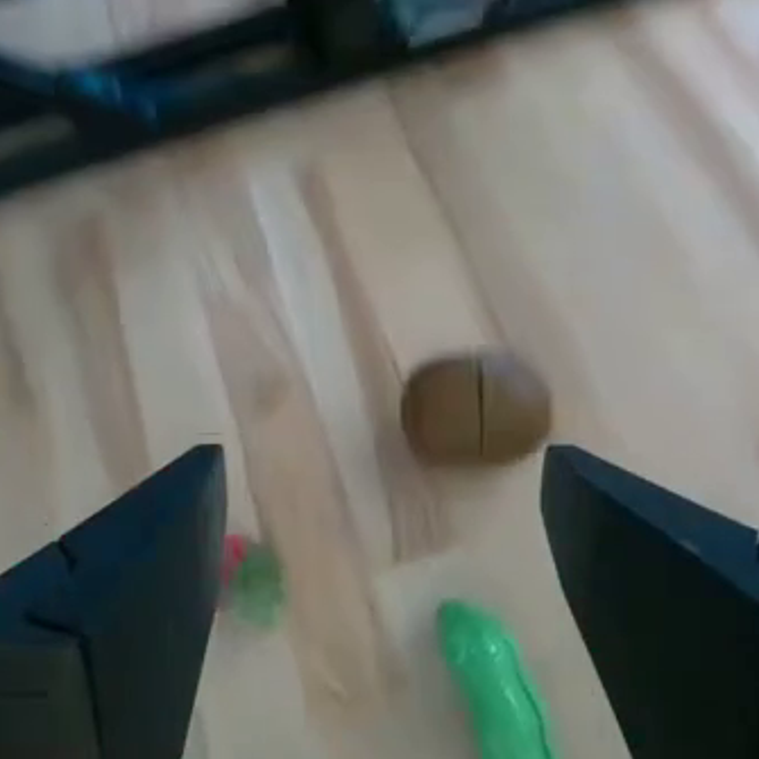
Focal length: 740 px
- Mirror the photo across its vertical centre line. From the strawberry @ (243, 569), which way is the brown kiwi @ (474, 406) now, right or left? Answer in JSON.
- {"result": "left"}
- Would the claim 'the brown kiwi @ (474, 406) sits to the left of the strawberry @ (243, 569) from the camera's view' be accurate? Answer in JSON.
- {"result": "no"}
